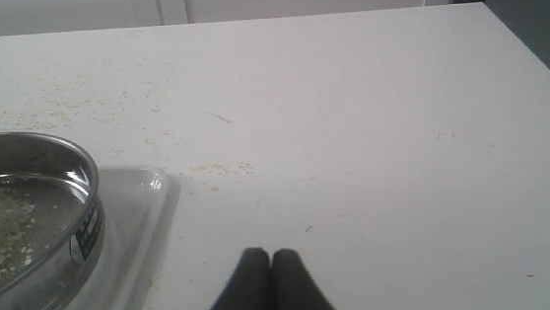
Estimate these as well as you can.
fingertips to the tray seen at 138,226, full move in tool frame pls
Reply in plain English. In the end effector's own frame, reaching the tray seen at 138,226 takes a move of 0.094 meters left, 0.104 meters down and 0.226 meters forward.
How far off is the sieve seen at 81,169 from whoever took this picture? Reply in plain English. Its depth is about 0.361 meters.
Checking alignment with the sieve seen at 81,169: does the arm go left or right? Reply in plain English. Left, that's it.
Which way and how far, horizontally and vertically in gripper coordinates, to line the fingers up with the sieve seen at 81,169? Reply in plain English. Aligning the claw with the sieve seen at 81,169 in the end effector's frame takes 0.134 meters left and 0.061 meters down.
